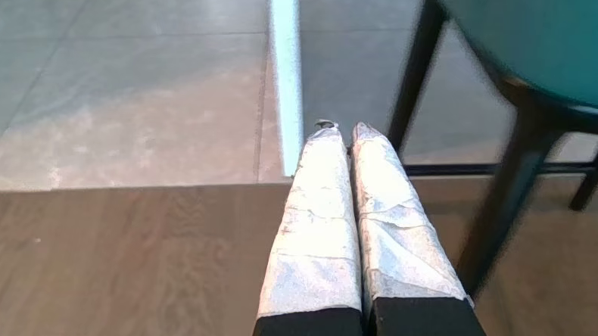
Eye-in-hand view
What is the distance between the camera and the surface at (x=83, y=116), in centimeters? 121.1 centimeters
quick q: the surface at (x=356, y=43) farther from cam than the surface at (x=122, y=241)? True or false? True
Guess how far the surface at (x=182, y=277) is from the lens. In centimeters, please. 87.6 centimeters
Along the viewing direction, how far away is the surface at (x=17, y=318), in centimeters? 83.5 centimeters
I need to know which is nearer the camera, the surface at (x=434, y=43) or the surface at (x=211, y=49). The surface at (x=434, y=43)
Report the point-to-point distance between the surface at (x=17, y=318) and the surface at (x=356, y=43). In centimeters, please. 104.1 centimeters
